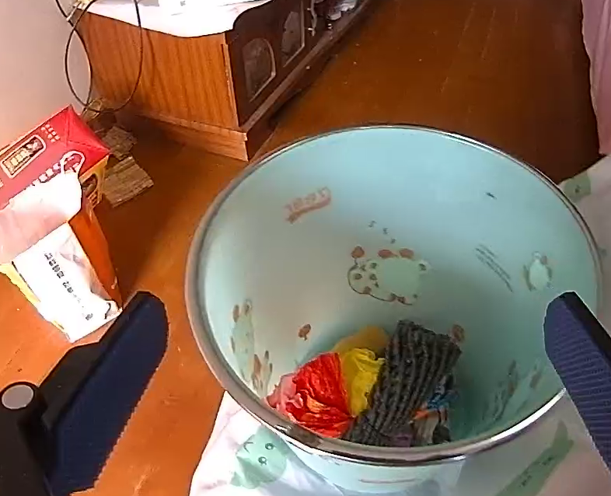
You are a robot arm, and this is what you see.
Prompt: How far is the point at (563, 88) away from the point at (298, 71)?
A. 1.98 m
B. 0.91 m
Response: B

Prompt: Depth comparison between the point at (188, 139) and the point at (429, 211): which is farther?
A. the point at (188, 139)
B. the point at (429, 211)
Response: A

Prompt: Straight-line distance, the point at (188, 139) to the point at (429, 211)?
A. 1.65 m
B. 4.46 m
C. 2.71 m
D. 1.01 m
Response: D

